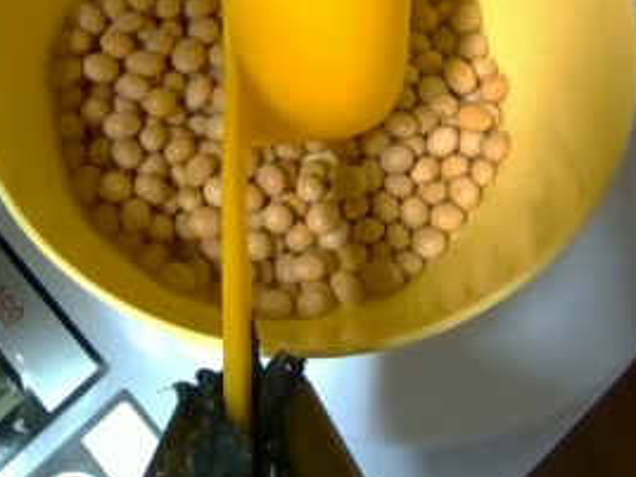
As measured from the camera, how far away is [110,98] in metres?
0.16

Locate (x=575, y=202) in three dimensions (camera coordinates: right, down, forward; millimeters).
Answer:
(47, -7, 149)

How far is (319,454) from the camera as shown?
7.4 centimetres

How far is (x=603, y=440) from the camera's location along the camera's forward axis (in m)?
0.21

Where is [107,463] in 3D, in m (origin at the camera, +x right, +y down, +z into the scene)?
(-0.047, 0.050, 0.172)

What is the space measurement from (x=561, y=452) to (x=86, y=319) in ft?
0.40

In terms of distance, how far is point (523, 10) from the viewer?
17.0cm

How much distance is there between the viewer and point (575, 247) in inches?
6.77

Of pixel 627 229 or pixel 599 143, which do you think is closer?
pixel 599 143

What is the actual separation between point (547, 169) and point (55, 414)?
11.9 centimetres

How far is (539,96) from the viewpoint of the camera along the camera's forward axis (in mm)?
169

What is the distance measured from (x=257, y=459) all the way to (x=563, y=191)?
95mm

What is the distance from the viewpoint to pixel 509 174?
0.17m

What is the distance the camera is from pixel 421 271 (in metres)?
0.17

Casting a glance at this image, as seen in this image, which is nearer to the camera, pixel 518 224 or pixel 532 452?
pixel 518 224

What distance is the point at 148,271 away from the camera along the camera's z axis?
6.18 inches

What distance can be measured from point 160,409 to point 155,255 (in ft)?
0.12

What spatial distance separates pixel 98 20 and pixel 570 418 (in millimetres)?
139

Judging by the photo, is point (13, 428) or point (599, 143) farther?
point (13, 428)

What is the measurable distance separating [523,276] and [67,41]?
0.11 metres

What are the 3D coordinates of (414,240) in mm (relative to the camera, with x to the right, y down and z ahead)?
(20, 0, 169)
